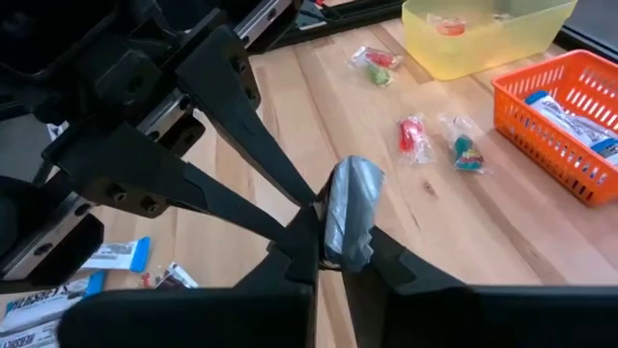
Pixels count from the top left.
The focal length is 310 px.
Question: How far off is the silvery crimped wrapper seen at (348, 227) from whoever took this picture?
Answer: I'd estimate 79 mm.

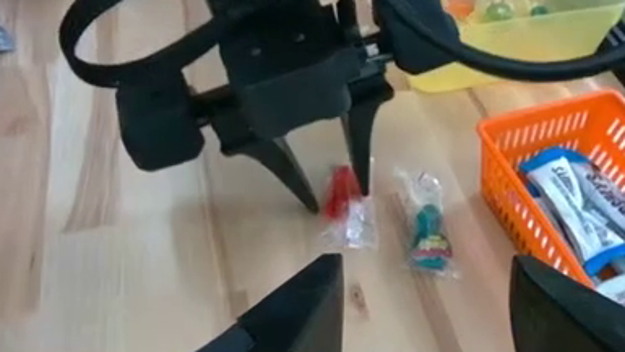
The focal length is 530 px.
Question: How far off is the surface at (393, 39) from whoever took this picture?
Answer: I'd estimate 280 mm.

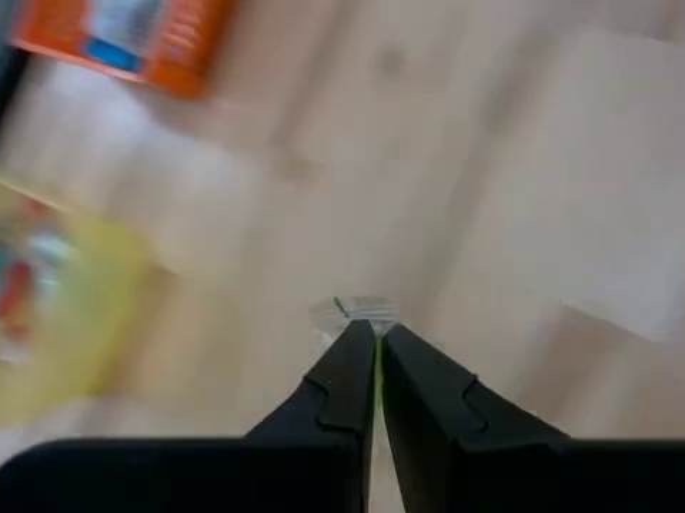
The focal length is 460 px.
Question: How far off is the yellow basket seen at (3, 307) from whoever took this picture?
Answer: I'd estimate 296 mm.

